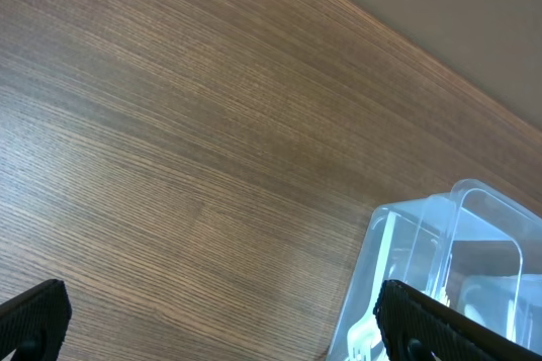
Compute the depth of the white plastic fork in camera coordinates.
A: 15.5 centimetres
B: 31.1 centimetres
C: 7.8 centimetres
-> B: 31.1 centimetres
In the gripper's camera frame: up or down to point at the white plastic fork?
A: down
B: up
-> A: down
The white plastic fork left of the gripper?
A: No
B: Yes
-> A: No
